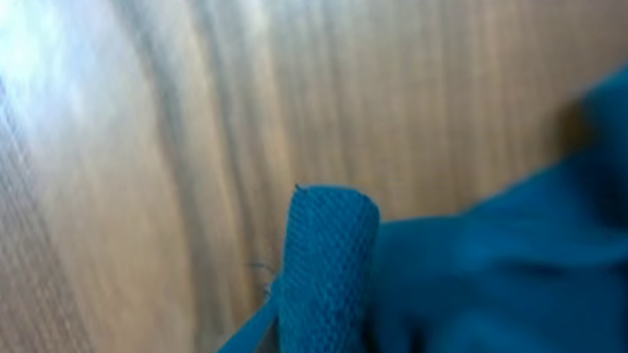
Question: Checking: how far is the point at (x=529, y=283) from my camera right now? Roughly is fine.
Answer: Approx. 5 inches

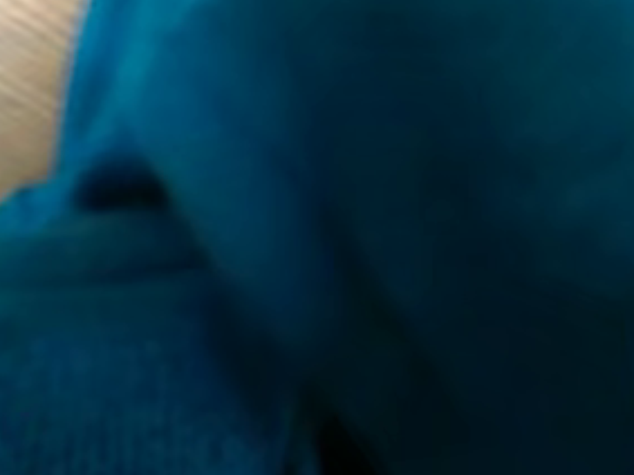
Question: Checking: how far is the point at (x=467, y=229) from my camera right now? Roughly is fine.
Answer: Approx. 4 inches

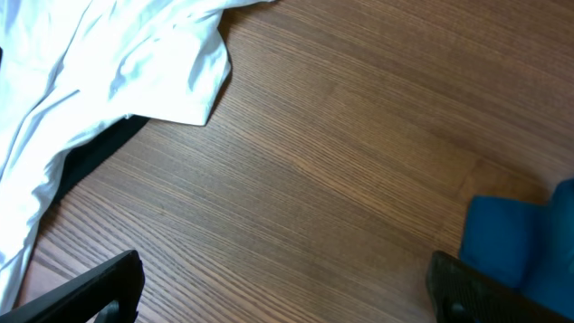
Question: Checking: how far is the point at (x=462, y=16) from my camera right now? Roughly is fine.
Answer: Approx. 12 inches

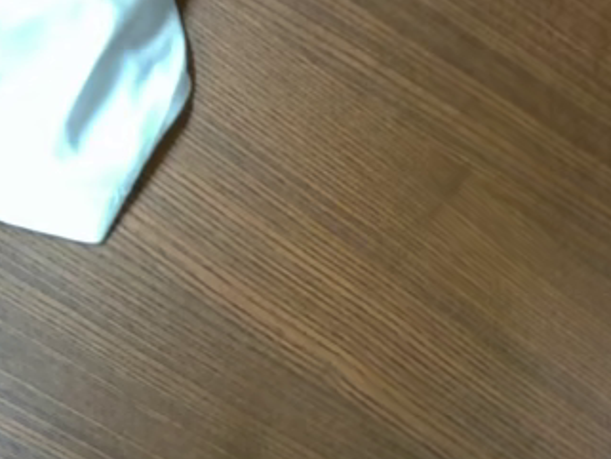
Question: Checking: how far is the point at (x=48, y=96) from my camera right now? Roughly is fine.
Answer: Approx. 8 inches

